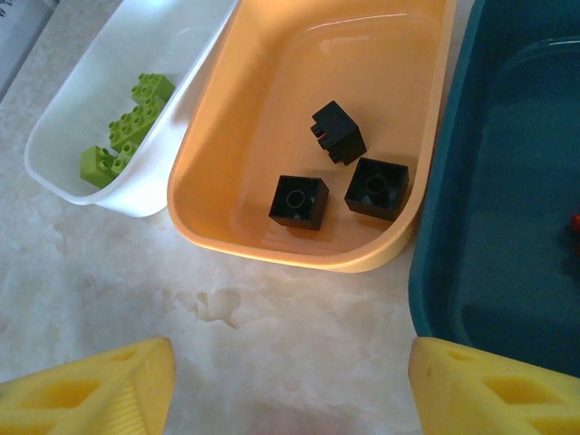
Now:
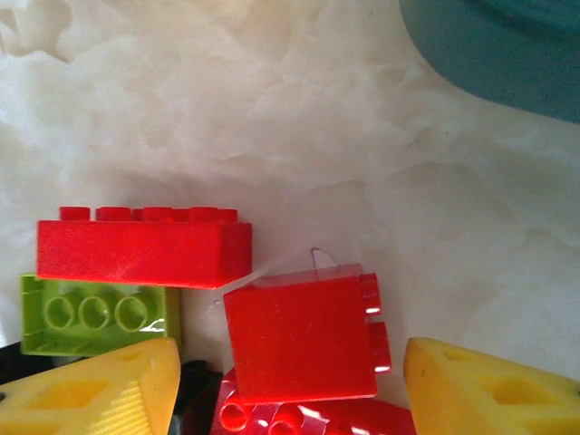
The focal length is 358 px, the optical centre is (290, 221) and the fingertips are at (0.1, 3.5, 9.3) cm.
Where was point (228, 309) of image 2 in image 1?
out of view
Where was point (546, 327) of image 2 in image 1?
out of view
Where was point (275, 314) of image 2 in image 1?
out of view
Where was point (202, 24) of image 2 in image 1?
[319, 314]
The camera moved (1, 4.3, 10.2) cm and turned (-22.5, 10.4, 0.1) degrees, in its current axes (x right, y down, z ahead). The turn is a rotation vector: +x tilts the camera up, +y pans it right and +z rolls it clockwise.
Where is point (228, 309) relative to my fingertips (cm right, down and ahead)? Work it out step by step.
Match in image 1: out of view, so can't triangulate
Depth by eye ≈ 10.0 cm
Right of the camera = (x − centre x) × depth ÷ focal length = (228 − 290) × 10.0 ÷ 358 = -1.7 cm
Down from the camera = (y − centre y) × depth ÷ focal length = (309 − 221) × 10.0 ÷ 358 = 2.5 cm
From the fingertips = (right, down, depth) − fingertips = (-1.7, 2.5, 10.0) − (0.1, 3.5, 9.3) = (-1.8, -1.0, 0.7) cm
Is that point where the fingertips would close? maybe
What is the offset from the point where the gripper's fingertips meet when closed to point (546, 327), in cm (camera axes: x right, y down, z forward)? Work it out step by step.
Match in image 1: out of view, so can't triangulate
Depth by eye ≈ 11.0 cm
Right of the camera = (x − centre x) × depth ÷ focal length = (546 − 290) × 11.0 ÷ 358 = 7.9 cm
Down from the camera = (y − centre y) × depth ÷ focal length = (327 − 221) × 11.0 ÷ 358 = 3.3 cm
From the fingertips = (right, down, depth) − fingertips = (7.9, 3.3, 11.0) − (0.1, 3.5, 9.3) = (7.8, -0.2, 1.7) cm
Is that point where the fingertips would close? no
